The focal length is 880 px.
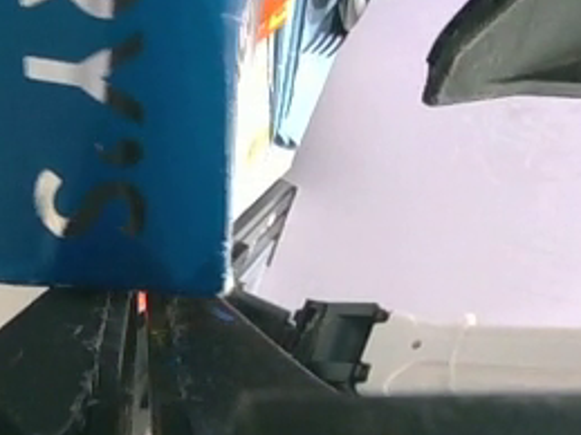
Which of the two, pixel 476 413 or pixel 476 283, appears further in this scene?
pixel 476 283

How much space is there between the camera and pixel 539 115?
869 mm

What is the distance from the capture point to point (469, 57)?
157 mm

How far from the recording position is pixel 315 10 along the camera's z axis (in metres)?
0.604

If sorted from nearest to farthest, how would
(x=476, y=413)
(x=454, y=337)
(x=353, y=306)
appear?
(x=476, y=413), (x=454, y=337), (x=353, y=306)

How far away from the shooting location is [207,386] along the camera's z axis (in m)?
0.079

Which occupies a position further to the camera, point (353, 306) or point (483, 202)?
point (483, 202)

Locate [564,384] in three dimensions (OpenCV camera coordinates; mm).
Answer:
(152, 93, 539)

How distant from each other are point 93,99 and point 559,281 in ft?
2.859

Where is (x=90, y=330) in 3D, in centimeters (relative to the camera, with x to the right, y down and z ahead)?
(-2.1, 1.2, 9.2)

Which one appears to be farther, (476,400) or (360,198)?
(360,198)

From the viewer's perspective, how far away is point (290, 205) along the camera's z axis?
946 millimetres

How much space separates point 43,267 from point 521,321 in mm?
876

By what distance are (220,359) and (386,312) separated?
0.555 meters

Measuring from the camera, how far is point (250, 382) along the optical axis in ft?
0.267

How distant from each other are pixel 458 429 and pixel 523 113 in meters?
0.869

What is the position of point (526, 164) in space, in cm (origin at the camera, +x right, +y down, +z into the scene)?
(22.2, -5.3, 88.5)

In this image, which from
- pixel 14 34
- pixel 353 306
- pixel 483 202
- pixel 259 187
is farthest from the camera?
pixel 483 202

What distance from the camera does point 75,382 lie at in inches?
3.05

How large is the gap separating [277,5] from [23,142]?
34.5cm

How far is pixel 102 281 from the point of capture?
10.1cm

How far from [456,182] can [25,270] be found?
82.7 cm

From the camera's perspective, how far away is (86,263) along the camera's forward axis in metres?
0.100
